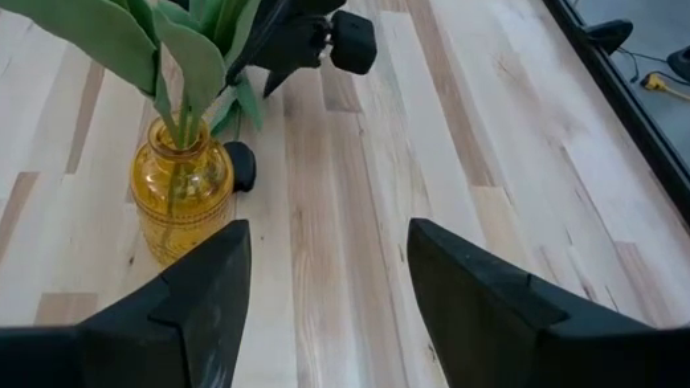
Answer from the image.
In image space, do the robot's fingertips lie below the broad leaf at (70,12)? Yes.
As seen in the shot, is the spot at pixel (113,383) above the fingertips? No.
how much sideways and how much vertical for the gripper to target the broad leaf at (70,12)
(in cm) Move 6.4 centimetres to the left and 5.5 centimetres up.
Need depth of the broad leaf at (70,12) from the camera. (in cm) I'd estimate 10.3 centimetres.
